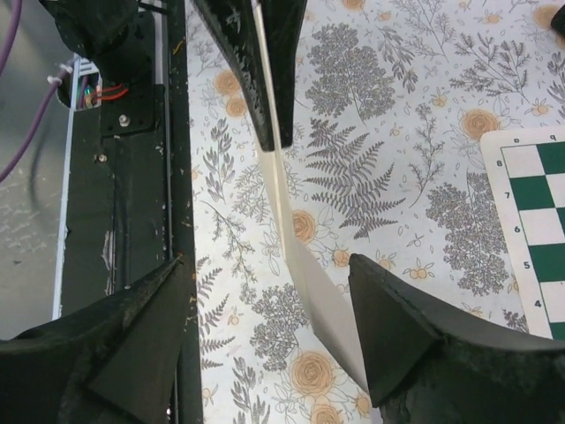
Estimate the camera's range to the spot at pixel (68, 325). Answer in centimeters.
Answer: 8.0 centimeters.
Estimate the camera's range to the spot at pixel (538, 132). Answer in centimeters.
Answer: 42.4 centimeters.
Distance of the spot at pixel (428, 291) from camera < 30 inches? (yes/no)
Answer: Yes.
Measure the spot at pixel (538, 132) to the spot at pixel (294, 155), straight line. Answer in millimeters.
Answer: 269 millimeters.
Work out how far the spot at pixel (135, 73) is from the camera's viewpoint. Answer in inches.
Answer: 19.1 inches.
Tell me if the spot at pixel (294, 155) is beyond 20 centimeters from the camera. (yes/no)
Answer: Yes.
